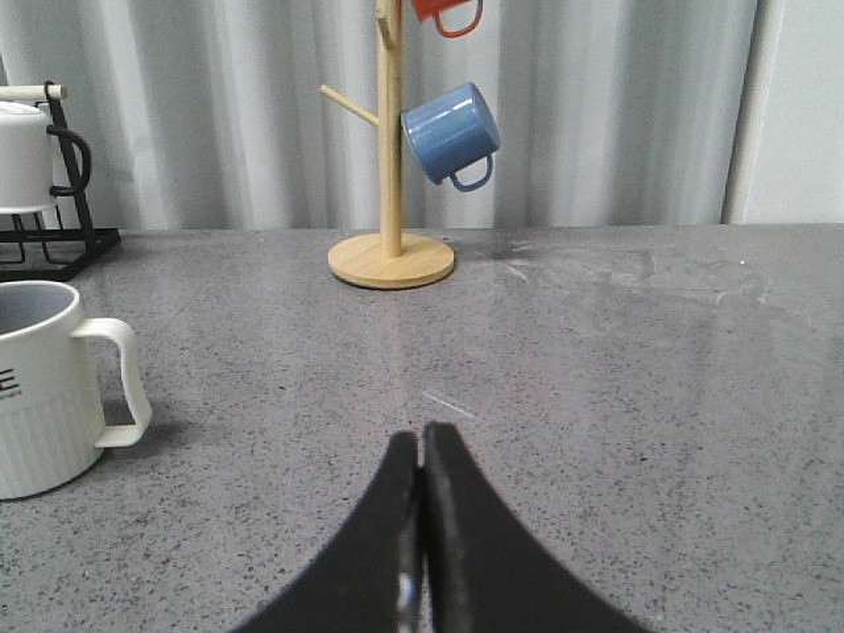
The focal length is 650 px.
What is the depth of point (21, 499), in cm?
34.6
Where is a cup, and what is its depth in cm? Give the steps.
Location: (40, 397)
Edge pixels: (76, 289), (76, 478)
Apparent size = 478 − 289 = 189 px
Real size ≈ 10.3 cm
Distance from the camera = focal length × real size ÷ apparent size = 650 × 10.3 ÷ 189 = 35.4 cm
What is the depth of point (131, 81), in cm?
71.4
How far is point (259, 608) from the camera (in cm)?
28.1
